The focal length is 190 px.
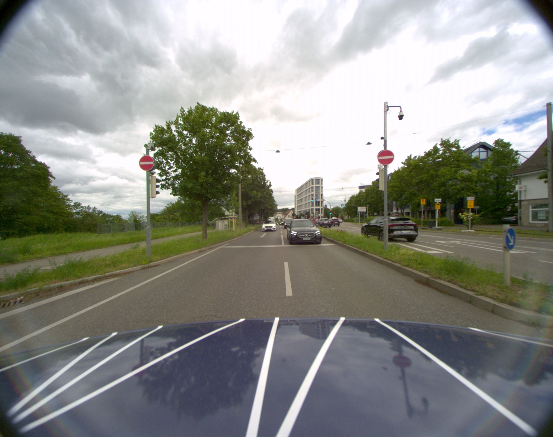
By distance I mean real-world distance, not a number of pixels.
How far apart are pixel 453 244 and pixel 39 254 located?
2097 centimetres

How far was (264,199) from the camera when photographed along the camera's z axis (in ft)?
103

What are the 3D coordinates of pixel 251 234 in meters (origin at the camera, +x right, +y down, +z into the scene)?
(-2.82, 1.51, 20.91)

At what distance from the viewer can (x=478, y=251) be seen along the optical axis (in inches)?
340

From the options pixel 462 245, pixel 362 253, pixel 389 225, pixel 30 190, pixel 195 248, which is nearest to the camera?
pixel 389 225

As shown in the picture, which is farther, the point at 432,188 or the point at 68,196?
the point at 68,196

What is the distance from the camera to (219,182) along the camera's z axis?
45.6ft

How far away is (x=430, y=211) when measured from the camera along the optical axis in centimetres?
4289

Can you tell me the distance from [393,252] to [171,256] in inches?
349

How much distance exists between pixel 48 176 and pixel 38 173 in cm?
308

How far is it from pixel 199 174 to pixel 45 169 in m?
27.0

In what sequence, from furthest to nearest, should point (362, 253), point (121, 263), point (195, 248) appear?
point (195, 248) → point (362, 253) → point (121, 263)

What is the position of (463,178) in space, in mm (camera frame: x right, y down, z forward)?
(29332, -6684, 30560)

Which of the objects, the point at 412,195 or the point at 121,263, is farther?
the point at 412,195

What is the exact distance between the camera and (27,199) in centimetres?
2123

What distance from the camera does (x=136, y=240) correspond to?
43.5 feet

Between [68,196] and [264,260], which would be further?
[68,196]

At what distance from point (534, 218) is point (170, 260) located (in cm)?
3704

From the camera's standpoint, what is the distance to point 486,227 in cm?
2467

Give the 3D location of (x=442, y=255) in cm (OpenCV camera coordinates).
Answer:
(676, 142, 796)

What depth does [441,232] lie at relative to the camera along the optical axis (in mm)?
17712

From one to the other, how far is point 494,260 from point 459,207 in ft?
128

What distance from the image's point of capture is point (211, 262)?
7.72m
